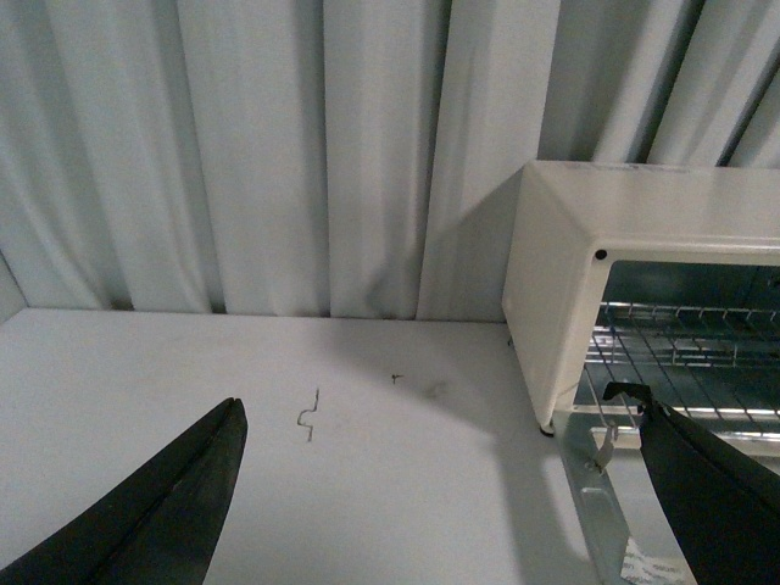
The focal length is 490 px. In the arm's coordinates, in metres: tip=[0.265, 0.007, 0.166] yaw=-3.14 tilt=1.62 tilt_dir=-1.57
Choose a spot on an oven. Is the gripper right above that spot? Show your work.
Oven: at (573, 279)
Going straight down, the gripper lands: below the picture
Error right in the picture ~ 0.124 m
Error up in the picture ~ 0.231 m
Picture right, in the arm's axes = (cos(yaw), sin(yaw)) = (cos(-3.14), sin(-3.14)) = (-1.000, -0.002)
Picture up, in the arm's axes = (-sin(yaw), cos(yaw)) = (0.002, -1.000)
Move = error right * picture right + error up * picture up = 0.124 * (-1.000, -0.002) + 0.231 * (0.002, -1.000) = (-0.124, -0.231) m
Target = tip + move = (0.265, 0.007) + (-0.124, -0.231) = (0.141, -0.224) m
Distance to move = sqrt((-0.124)**2 + (-0.231)**2) = 0.262 m
Lined up (within 0.02 m)? 0.262 >= 0.02, so no
